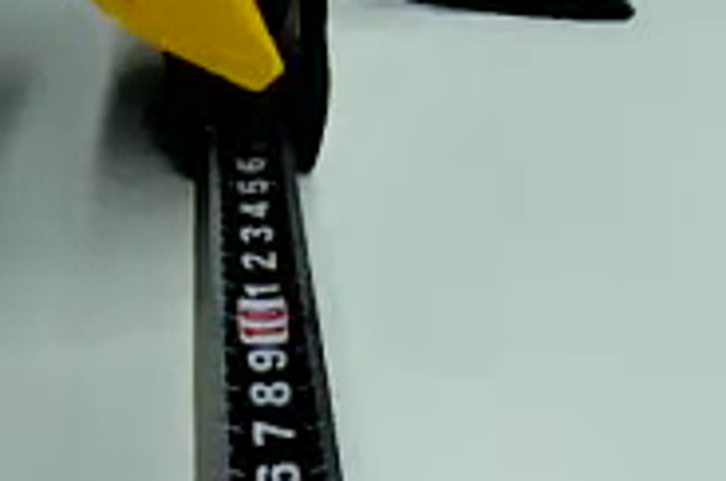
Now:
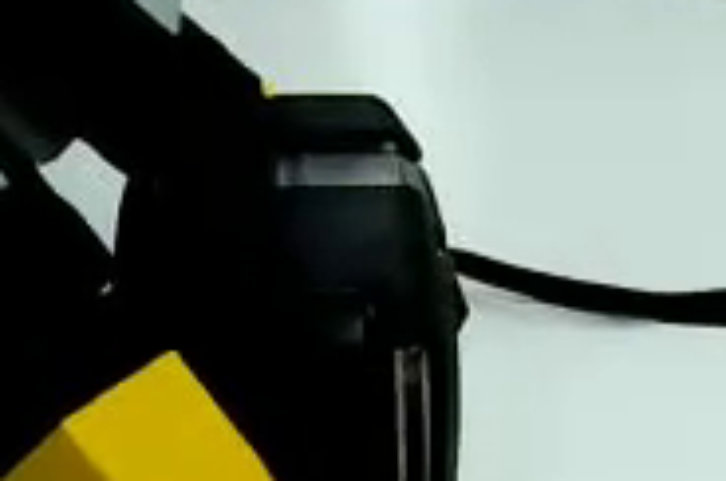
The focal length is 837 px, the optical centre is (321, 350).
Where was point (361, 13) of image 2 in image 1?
out of view
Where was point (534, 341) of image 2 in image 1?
[398, 23]
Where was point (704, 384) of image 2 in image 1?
[515, 47]
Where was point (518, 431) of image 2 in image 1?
[383, 60]
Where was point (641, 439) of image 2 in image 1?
[465, 67]
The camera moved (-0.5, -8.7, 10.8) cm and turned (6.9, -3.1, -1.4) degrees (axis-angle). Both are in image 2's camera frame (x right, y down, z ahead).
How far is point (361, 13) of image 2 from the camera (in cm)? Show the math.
Same point in image 1: out of view, so can't triangulate
Depth: about 40.8 cm
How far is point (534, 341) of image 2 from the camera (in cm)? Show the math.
Same point in image 1: (398, 23)
Lens distortion: too large to triangulate
Depth: about 21.2 cm
